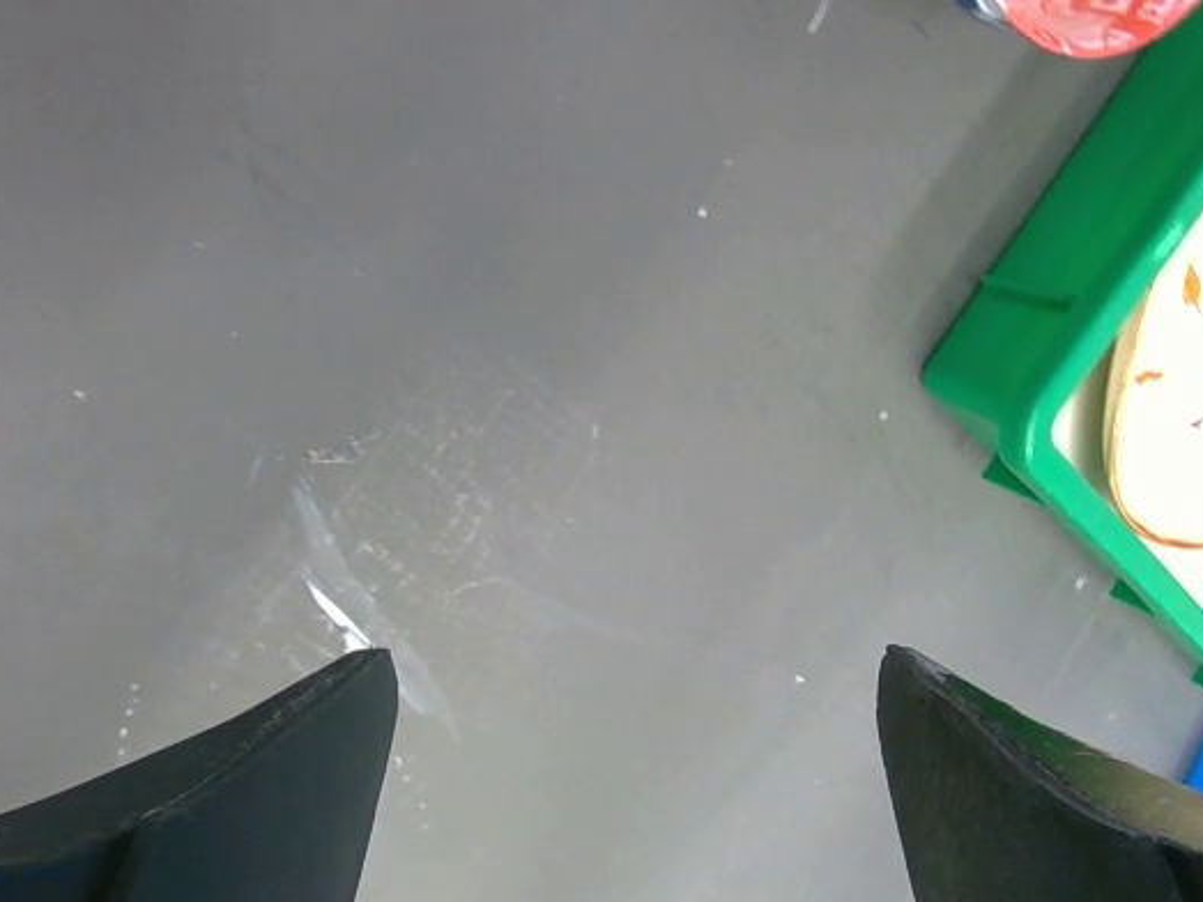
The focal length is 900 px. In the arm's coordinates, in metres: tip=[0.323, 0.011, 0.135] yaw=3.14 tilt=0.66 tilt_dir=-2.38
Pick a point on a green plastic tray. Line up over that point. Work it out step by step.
Green plastic tray: at (1197, 97)
Going straight down, the gripper lands at: (420, 465)
Offset right in the picture ≈ 0.234 m
Offset up in the picture ≈ 0.089 m
Picture right, in the arm's axes = (cos(yaw), sin(yaw)) = (cos(3.14), sin(3.14)) = (-1.000, 0.002)
Picture up, in the arm's axes = (-sin(yaw), cos(yaw)) = (-0.002, -1.000)
Move = offset right · picture right + offset up · picture up = 0.234 · (-1.000, 0.002) + 0.089 · (-0.002, -1.000) = (-0.234, -0.089) m
Goal = tip + move = (0.323, 0.011) + (-0.234, -0.089) = (0.089, -0.078) m
Distance to move = √((-0.234)² + (-0.089)²) = 0.250 m
Lined up already (within 0.02 m)? 0.250 ≥ 0.02, so no
